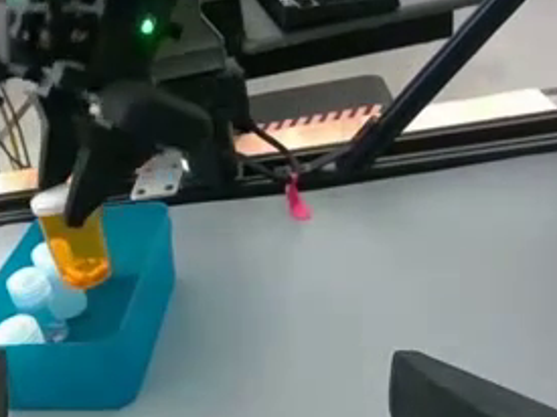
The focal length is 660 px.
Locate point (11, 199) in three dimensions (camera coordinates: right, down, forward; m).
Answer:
(-0.308, -0.013, 0.721)

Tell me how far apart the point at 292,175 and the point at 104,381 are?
308mm

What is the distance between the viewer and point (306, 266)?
0.549m

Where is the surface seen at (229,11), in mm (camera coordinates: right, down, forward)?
(-73, -277, 954)

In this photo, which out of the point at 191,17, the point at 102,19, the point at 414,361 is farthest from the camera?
the point at 191,17

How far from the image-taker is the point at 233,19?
0.959m

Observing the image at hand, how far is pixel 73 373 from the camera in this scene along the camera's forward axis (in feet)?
1.342

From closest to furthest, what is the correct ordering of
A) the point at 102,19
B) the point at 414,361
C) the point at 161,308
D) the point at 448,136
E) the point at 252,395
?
the point at 414,361 → the point at 102,19 → the point at 252,395 → the point at 161,308 → the point at 448,136

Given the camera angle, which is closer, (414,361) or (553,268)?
(414,361)

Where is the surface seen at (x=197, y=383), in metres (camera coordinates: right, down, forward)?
(-0.055, 0.120, 0.441)

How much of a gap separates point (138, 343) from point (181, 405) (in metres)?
0.051

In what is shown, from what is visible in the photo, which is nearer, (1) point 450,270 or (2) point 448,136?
(1) point 450,270

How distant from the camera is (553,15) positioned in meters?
3.332

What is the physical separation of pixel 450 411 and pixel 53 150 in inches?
15.53

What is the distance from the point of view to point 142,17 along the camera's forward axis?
1.311ft

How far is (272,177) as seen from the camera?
0.662 m

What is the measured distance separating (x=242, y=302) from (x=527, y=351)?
0.197m

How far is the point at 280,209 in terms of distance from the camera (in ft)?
2.080

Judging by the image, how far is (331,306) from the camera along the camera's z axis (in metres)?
0.501

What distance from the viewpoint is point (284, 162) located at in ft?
2.259

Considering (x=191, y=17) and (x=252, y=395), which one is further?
(x=191, y=17)

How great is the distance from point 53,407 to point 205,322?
0.132 metres

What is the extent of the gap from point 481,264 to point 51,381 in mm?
327
